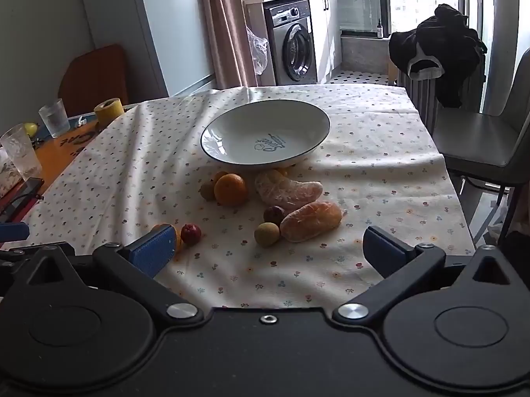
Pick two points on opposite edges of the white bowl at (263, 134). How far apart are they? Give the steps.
True size ≈ 20.5 cm
Edges: (202, 134), (327, 134)
Size in the image = 327 − 202 = 125 px
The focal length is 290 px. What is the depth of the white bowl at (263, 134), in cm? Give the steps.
Distance = focal length × true size / size in the image = 290 × 20.5 / 125 = 47.6 cm
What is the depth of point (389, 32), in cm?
256.0
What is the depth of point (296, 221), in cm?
31.6
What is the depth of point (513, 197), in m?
0.825
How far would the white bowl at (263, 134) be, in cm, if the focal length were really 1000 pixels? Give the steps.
Distance = focal length × true size / size in the image = 1000 × 20.5 / 125 = 164.0 cm
